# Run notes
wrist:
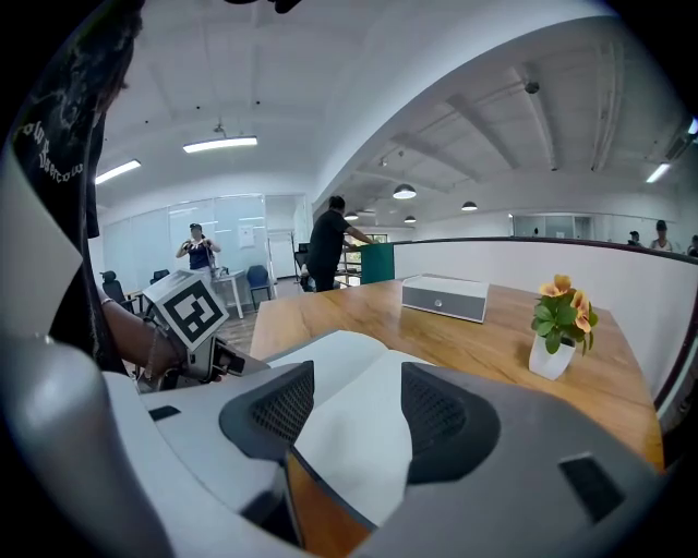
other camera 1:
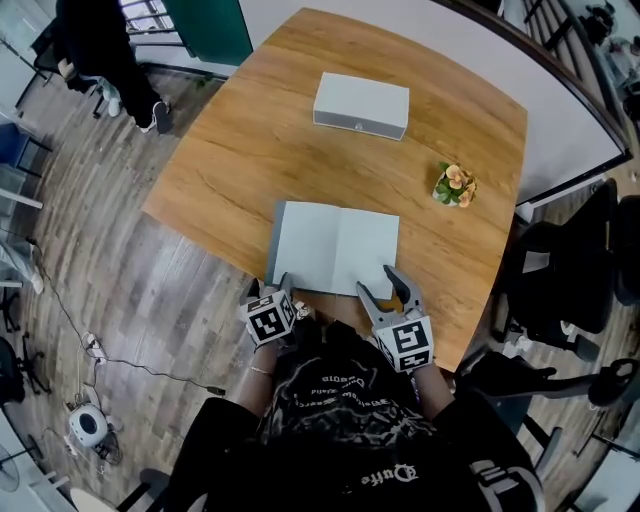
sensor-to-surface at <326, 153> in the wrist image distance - 2.6 m
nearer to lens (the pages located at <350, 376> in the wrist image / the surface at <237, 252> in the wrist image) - the pages located at <350, 376> in the wrist image
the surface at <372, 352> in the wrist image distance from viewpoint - 0.3 m
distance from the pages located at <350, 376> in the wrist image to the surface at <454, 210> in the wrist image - 6.3 m
